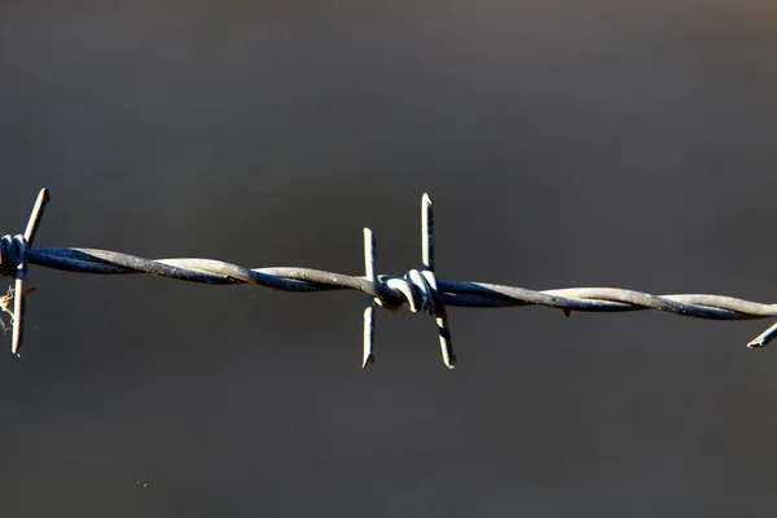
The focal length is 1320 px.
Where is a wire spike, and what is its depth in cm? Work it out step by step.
Position in the image: (369, 301)
Endpoints: (369, 229), (369, 364)
Size in pixels = 364 − 229 = 135 px
Actual size ≈ 3.4 cm
Depth = focal length × actual size ÷ size in pixels = 1320 × 3.4 ÷ 135 = 33.2 cm
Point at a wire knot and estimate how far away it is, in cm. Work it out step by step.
Position in the image: (408, 290)
Endpoints: (372, 363), (424, 194)
Size in pixels = √((424 − 372)² + (363 − 194)²) = 177 px
Actual size ≈ 4.5 cm
Depth = focal length × actual size ÷ size in pixels = 1320 × 4.5 ÷ 177 = 33.6 cm
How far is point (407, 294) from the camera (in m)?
0.336
